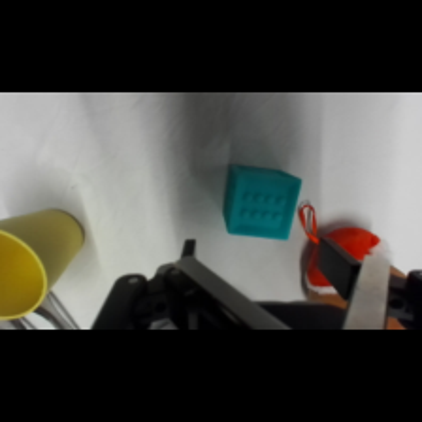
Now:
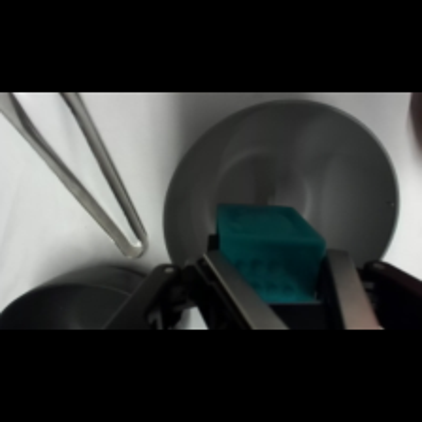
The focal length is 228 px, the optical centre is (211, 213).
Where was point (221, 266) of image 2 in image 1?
on the gripper
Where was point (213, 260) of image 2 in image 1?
on the gripper
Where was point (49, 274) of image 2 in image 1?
out of view
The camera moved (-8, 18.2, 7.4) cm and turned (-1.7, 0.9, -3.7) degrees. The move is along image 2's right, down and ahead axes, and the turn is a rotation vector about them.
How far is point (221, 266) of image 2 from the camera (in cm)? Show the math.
Match in image 1: it moves with the camera, so can't triangulate
Depth by eye ≈ 9.8 cm
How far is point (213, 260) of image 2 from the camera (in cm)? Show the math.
Match in image 1: it moves with the camera, so can't triangulate
Depth by eye ≈ 10.3 cm
